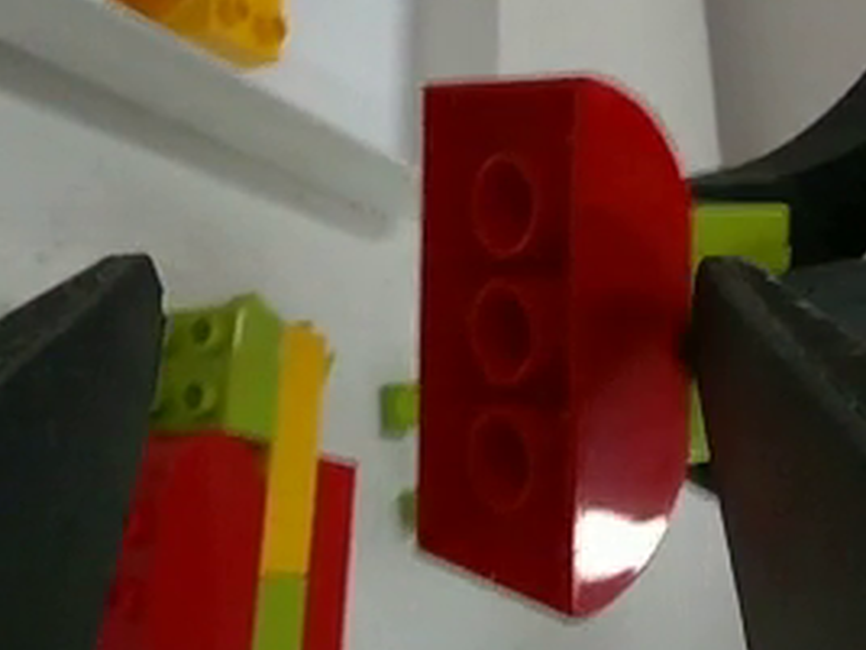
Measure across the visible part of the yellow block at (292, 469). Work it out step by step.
Real size ≈ 6.3 cm
Edges: (282, 572), (307, 324)
Apparent size = √((307 − 282)² + (572 − 324)²) = 249 px
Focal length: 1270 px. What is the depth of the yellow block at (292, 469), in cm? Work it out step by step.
Distance = focal length × real size ÷ apparent size = 1270 × 6.3 ÷ 249 = 32.1 cm
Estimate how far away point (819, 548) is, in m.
0.098
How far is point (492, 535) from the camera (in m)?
0.153
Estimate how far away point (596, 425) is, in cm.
14.7
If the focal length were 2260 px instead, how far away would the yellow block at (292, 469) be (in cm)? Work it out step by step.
Distance = focal length × real size ÷ apparent size = 2260 × 6.3 ÷ 249 = 57.2 cm
